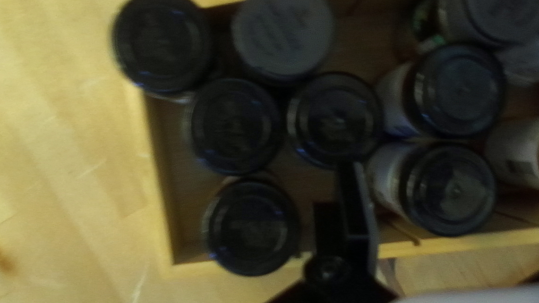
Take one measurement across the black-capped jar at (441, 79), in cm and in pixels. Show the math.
Physical span ~ 4.1 cm
Edges: (441, 46), (441, 137)
Apparent span = 137 - 46 = 91 px
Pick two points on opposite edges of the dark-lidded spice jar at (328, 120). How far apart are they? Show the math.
Physical span ~ 4.2 cm
Edges: (287, 131), (380, 108)
Apparent span = sqrt((380 - 287)**2 + (131 - 108)**2) = 96 px
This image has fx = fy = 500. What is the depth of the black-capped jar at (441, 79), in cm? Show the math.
Distance = focal length * physical span / apparent span = 500 * 4.1 / 91 = 22.5 cm
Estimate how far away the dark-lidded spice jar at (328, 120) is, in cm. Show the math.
Distance = focal length * physical span / apparent span = 500 * 4.2 / 96 = 21.9 cm
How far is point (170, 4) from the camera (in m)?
0.206
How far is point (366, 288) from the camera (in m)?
0.108
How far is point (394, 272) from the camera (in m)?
0.350
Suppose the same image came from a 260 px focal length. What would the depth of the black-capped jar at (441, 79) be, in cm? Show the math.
Distance = focal length * physical span / apparent span = 260 * 4.1 / 91 = 11.7 cm
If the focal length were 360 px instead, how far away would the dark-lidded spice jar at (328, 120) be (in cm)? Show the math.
Distance = focal length * physical span / apparent span = 360 * 4.2 / 96 = 15.8 cm
